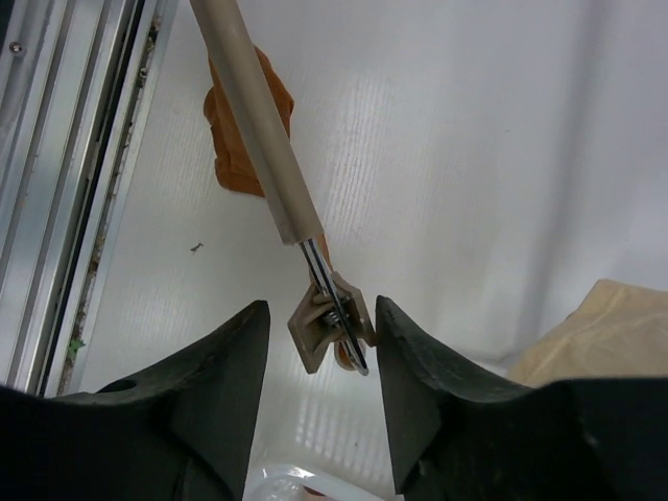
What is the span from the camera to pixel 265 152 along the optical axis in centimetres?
13.4

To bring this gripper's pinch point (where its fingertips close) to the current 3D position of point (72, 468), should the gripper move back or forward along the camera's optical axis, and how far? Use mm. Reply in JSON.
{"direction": "back", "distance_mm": 115}

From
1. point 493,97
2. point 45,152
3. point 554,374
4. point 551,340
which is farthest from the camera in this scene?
point 493,97

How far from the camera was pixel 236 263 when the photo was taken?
0.381 meters

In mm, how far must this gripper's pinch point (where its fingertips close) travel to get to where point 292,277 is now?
240

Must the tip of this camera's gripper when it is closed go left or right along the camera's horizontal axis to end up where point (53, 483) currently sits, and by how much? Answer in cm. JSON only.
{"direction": "left", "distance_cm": 1.7}

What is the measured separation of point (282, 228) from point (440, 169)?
296mm

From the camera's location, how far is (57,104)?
36.3 centimetres

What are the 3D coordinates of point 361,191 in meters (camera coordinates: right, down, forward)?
(0.024, -0.059, 0.394)

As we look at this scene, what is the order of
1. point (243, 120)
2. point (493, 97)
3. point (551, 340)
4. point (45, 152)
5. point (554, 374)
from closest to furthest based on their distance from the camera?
point (243, 120) → point (554, 374) → point (551, 340) → point (45, 152) → point (493, 97)

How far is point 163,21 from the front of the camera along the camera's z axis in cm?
37.6

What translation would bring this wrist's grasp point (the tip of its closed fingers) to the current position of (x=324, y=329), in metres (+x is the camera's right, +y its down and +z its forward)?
(0.001, 0.007, -0.006)

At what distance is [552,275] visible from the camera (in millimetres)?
414

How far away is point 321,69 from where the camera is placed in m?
0.391

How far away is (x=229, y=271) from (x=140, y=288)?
0.264 ft

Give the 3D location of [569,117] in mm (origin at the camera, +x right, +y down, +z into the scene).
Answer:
(239, -139, 418)

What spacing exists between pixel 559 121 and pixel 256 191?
1.029 ft

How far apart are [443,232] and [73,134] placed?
0.352 m

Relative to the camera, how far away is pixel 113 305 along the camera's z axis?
0.369m

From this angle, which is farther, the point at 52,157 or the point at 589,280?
the point at 589,280

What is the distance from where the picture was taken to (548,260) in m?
0.414

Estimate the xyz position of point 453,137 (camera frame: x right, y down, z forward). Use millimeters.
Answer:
(115, -114, 404)

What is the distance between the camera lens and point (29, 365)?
0.360 meters

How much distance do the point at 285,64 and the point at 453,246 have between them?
23.7 cm

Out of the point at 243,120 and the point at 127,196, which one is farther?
the point at 127,196

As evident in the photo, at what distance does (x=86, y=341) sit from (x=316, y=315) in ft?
1.060
